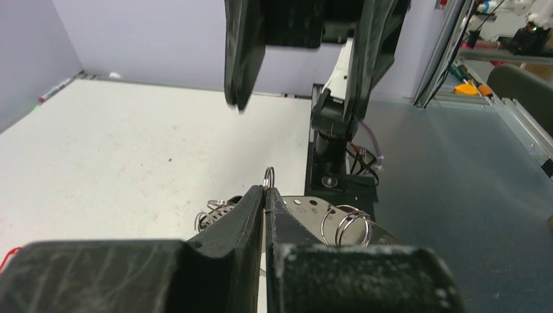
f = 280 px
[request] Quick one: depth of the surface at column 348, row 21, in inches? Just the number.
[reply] 7.1
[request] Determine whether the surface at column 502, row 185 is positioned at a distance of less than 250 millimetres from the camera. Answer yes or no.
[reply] No
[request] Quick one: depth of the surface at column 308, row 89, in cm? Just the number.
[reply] 84.7
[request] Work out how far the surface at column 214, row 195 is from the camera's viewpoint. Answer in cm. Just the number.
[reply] 52.8
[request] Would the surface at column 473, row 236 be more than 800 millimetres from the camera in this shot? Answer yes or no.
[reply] No
